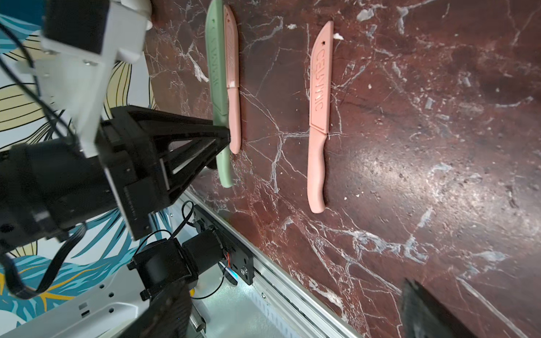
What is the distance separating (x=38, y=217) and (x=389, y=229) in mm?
248

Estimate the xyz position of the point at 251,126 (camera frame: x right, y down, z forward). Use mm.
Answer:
(-23, -52, 318)

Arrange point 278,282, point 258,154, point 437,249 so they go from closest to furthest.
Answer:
point 437,249
point 258,154
point 278,282

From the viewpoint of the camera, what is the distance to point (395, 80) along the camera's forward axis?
165 millimetres

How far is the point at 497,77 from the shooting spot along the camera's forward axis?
0.123 metres

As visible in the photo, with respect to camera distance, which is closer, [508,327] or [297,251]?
[508,327]

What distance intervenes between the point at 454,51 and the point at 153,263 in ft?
1.459

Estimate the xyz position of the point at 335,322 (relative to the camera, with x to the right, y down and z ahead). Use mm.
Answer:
(85, 181, 316)

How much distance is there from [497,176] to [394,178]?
0.217ft

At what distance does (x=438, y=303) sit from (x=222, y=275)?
1.790ft

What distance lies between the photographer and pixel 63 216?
0.557 feet

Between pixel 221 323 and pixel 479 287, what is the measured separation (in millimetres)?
666

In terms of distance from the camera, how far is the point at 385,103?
0.578 feet

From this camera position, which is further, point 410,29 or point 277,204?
point 277,204

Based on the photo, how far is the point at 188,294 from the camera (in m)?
0.102

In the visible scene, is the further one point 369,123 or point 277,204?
point 277,204

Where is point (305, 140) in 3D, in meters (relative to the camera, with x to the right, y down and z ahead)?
(0.037, -0.029, 0.253)

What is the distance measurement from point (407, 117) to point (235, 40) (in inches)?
8.09

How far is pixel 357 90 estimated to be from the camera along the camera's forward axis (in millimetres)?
190

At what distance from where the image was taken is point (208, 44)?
0.737 feet

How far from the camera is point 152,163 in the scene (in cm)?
17.3

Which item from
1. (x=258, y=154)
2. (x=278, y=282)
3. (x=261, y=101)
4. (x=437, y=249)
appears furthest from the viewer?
(x=278, y=282)

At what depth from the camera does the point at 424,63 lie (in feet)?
0.485
